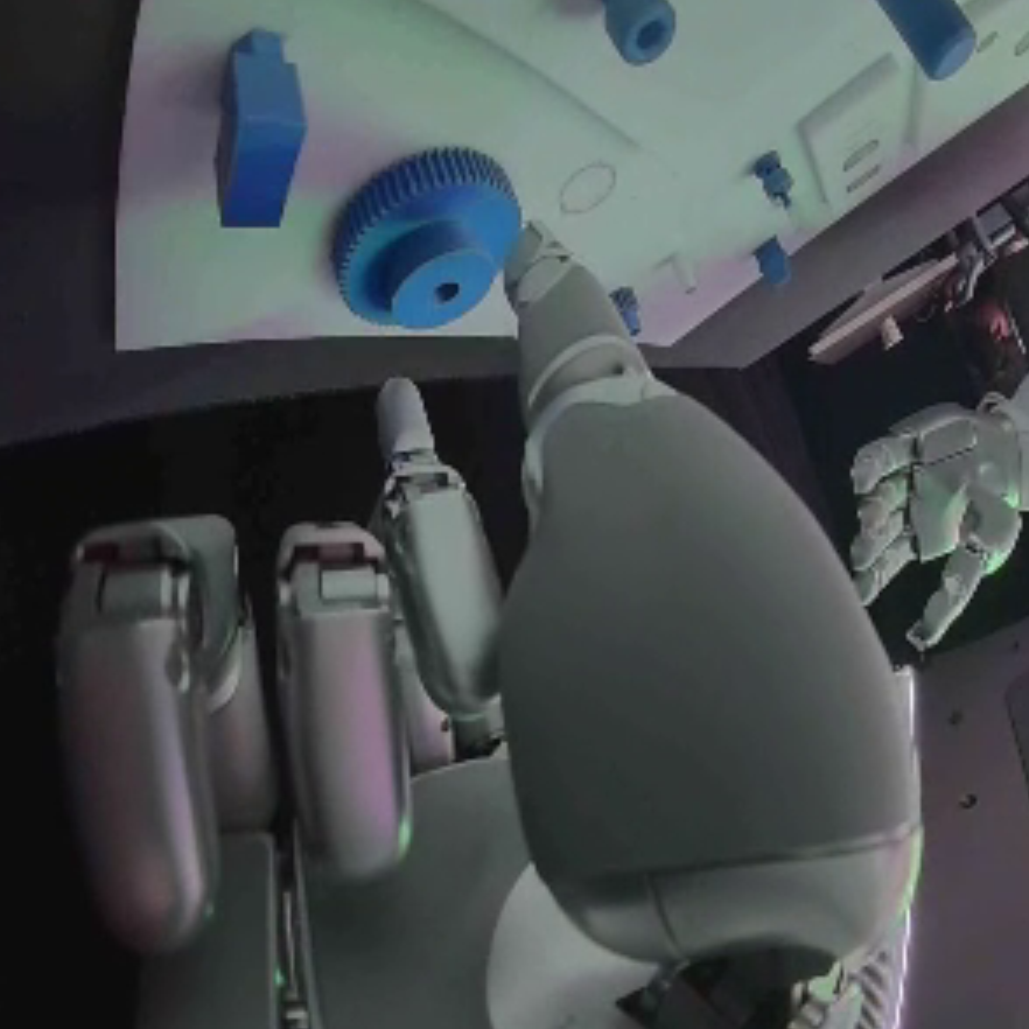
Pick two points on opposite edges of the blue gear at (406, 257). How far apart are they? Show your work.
Actual size ≈ 5.6 cm
Edges: (353, 311), (499, 165)
Size in pixels = √((499 − 353)² + (311 − 165)²) = 206 px
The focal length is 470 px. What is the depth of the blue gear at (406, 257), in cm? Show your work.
Depth = focal length × actual size ÷ size in pixels = 470 × 5.6 ÷ 206 = 12.8 cm
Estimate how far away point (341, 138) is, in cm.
10.0
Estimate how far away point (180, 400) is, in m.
0.159
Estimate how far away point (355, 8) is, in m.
0.072
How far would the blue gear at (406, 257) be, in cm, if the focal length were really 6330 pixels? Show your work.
Depth = focal length × actual size ÷ size in pixels = 6330 × 5.6 ÷ 206 = 172.1 cm
